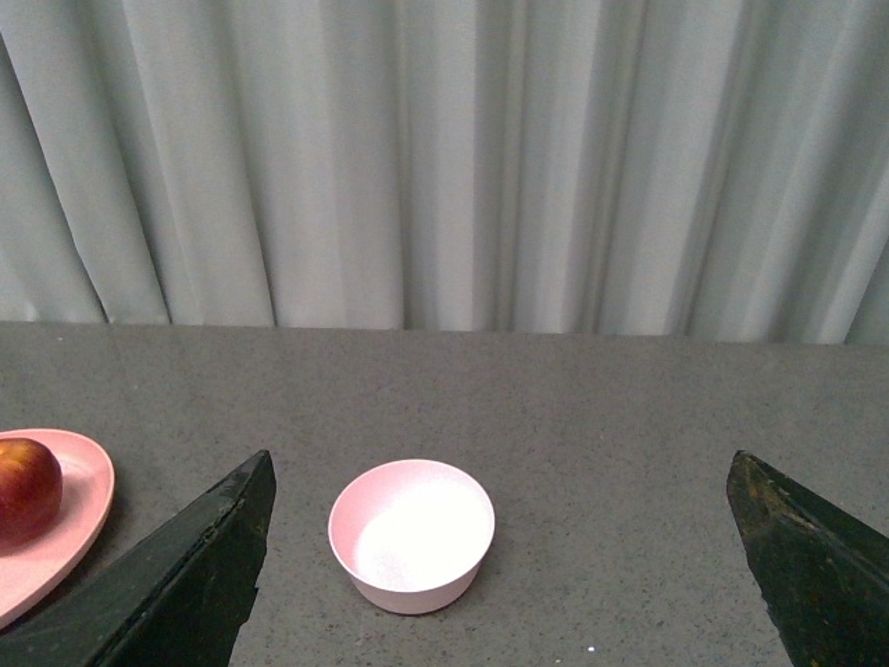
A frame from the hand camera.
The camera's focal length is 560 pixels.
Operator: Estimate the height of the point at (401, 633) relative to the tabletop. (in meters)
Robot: 0.00 m
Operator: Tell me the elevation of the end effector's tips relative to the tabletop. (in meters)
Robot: 0.30 m
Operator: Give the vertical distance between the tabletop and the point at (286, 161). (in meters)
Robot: 0.22 m
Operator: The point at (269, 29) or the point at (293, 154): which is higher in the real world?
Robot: the point at (269, 29)
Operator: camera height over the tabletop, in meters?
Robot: 0.37 m
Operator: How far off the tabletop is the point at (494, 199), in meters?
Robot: 0.17 m
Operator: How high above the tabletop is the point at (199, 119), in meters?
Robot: 0.27 m
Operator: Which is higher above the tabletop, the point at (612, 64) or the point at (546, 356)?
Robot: the point at (612, 64)
